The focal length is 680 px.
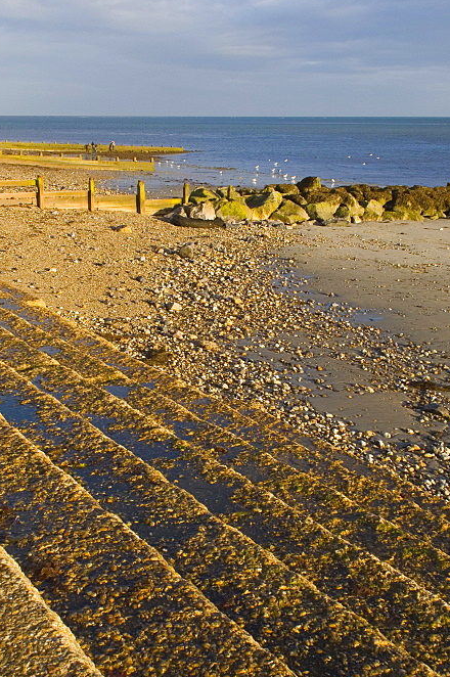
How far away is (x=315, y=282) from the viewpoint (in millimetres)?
14880

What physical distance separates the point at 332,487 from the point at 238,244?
1397cm

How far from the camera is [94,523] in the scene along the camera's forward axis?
4.20m

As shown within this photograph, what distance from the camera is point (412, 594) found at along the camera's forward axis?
159 inches

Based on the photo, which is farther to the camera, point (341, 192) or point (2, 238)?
point (341, 192)

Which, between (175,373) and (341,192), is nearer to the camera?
(175,373)

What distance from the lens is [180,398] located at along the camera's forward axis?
274 inches

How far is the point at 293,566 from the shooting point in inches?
165

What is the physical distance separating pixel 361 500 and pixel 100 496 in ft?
6.75

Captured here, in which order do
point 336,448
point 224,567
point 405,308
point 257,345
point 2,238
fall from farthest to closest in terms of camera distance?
point 2,238
point 405,308
point 257,345
point 336,448
point 224,567

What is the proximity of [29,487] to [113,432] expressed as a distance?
1334mm

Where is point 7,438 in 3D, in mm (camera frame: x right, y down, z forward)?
(-1681, 772, 5240)

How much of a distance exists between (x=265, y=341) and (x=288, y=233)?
475 inches

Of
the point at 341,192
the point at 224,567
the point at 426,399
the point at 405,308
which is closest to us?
the point at 224,567

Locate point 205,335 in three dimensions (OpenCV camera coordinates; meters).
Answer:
(-0.31, -0.04, 10.64)

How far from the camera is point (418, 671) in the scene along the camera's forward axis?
333cm

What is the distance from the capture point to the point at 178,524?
4404mm

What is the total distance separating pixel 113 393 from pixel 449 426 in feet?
12.6

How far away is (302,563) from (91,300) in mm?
8739

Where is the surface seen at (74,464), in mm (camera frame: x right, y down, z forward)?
(-1134, 950, 5098)

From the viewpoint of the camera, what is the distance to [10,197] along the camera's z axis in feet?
73.2

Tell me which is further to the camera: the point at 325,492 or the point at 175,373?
the point at 175,373

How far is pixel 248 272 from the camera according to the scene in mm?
15350
